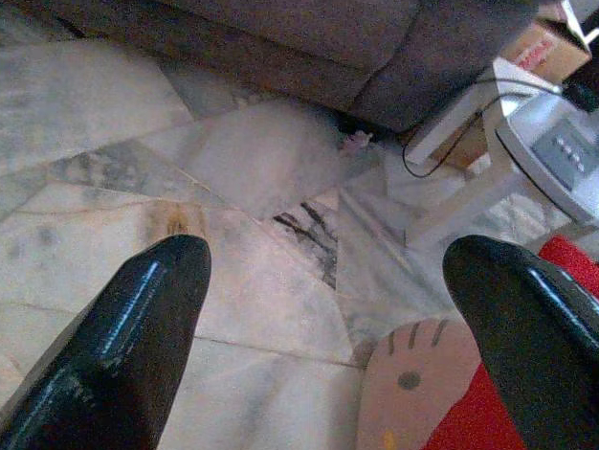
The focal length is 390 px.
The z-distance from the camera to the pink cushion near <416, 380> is 63.8 cm.
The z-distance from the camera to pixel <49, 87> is 79.8 cm.
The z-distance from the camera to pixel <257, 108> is 96.7 cm.
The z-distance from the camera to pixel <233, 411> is 65.5 cm.
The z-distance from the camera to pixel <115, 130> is 81.1 cm.
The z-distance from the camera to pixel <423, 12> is 72.8 cm.
